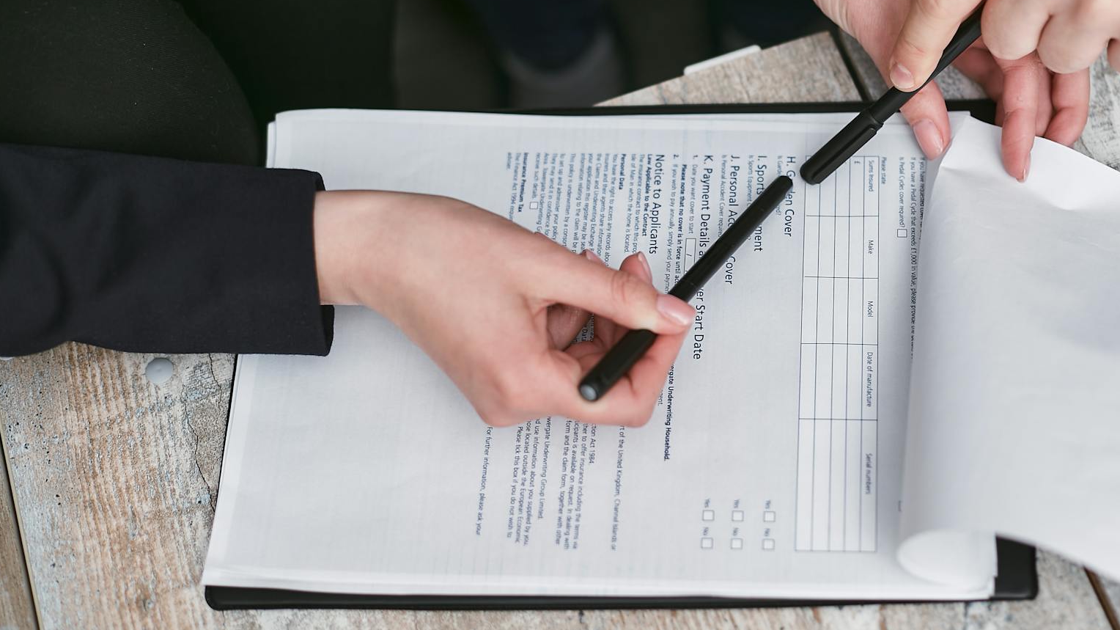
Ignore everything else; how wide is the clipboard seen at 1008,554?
20.3 centimeters
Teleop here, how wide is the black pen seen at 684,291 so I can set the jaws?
0.9 centimeters
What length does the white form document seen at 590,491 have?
28.3 centimeters
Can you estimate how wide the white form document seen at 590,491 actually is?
19.7 centimeters
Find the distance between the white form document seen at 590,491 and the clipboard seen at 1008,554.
16.4 centimeters
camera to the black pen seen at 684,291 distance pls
50.1 centimeters
